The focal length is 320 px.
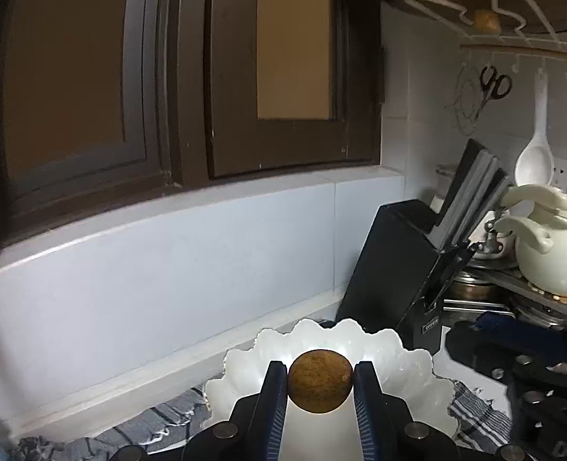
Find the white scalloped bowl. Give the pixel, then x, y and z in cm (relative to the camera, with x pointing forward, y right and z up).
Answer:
(240,383), at (36.8, -5.7, -18.8)

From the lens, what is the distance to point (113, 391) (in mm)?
344

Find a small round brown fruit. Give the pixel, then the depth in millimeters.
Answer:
(320,387), 107 millimeters

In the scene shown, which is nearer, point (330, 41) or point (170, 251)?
point (170, 251)

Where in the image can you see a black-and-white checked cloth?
[157,430]

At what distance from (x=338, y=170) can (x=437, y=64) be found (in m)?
0.305

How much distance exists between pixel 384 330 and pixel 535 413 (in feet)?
1.188

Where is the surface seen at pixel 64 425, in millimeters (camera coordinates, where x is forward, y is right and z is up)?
(294, -305, -235)

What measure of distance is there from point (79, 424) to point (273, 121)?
51.7 centimetres

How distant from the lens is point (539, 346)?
108 millimetres

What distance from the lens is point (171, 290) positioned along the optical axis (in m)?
0.382

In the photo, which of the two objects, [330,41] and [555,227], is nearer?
[555,227]

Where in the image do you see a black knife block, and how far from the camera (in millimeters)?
(402, 268), 385 millimeters

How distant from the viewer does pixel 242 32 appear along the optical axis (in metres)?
0.408

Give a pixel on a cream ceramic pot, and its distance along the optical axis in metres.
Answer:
(559, 257), 0.322 metres

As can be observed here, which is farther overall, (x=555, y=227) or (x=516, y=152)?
(x=516, y=152)

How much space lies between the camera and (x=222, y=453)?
0.207 feet

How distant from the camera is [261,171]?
19.37 inches

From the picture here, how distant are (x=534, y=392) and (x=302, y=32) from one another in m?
0.573

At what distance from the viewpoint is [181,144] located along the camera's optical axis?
415 mm

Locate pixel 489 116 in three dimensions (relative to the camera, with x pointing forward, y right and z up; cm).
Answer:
(46.7, 35.5, 22.3)

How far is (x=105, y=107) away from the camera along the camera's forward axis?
1.337ft
